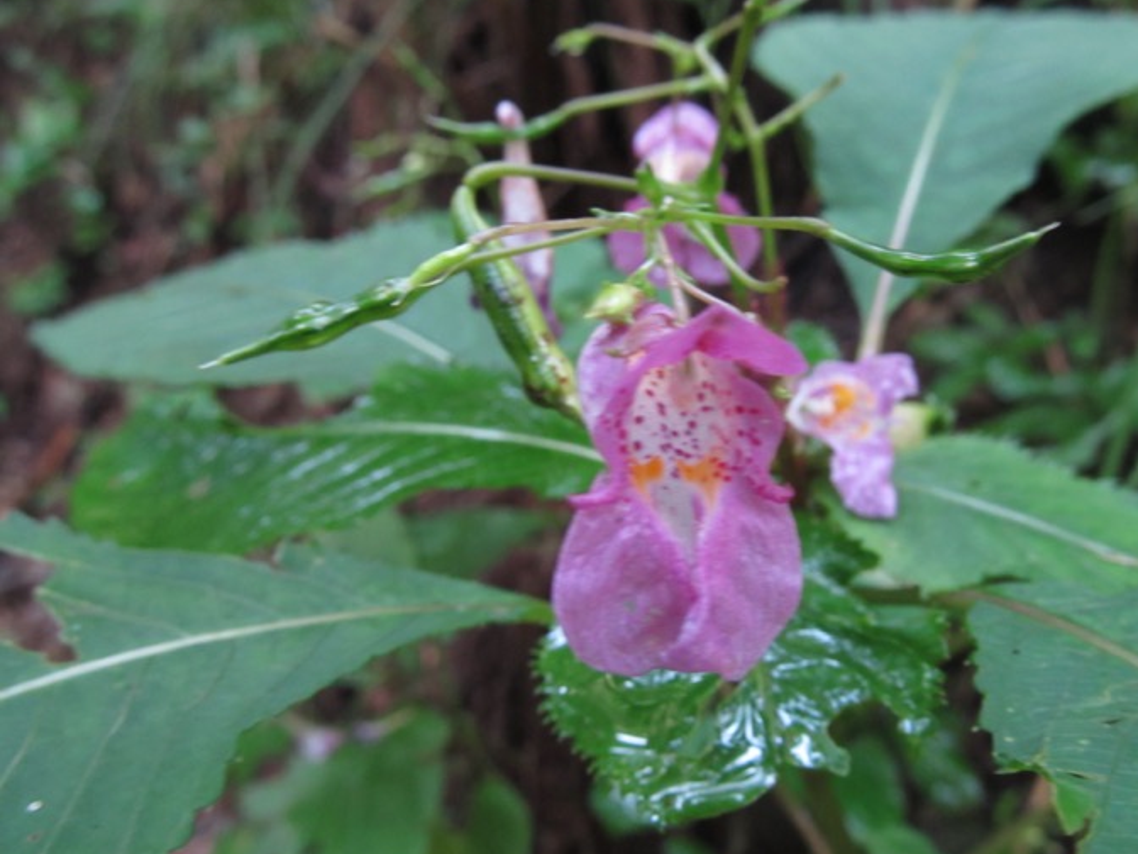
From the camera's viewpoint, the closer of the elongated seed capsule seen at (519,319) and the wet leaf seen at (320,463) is the elongated seed capsule.
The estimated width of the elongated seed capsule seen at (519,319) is 4 mm.
